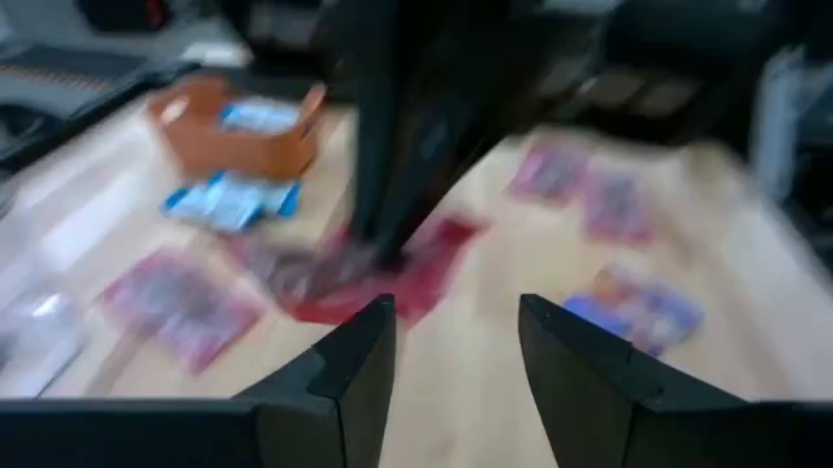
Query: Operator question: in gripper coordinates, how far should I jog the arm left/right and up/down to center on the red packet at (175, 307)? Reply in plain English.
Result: It's 18.1cm left and 9.0cm down in the gripper's frame.
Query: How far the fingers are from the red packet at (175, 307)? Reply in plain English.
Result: Approximately 25.8cm.
